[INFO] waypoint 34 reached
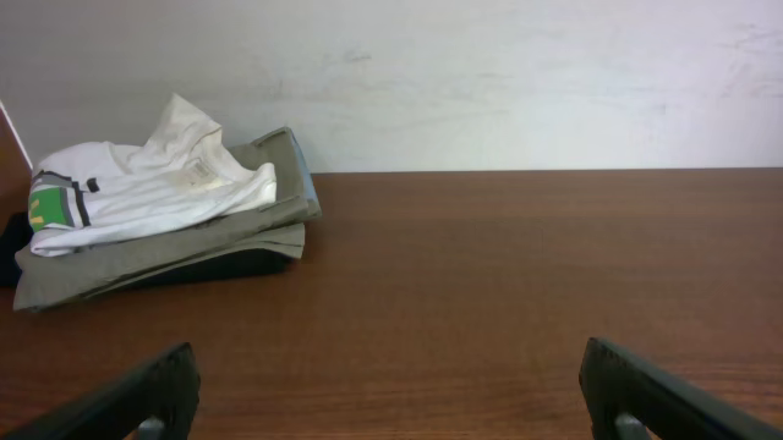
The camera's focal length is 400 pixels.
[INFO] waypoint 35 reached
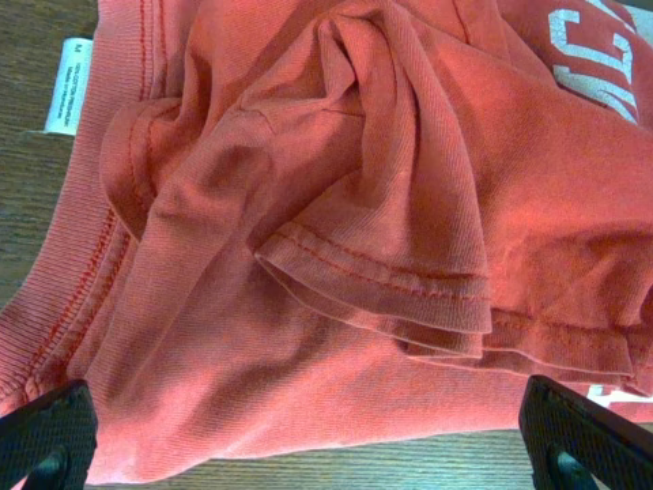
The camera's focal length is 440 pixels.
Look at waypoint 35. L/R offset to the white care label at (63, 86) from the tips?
left 8.3cm
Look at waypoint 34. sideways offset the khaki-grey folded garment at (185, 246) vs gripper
left 19.8cm
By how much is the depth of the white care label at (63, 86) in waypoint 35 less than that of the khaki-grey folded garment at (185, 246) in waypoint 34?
22.9cm
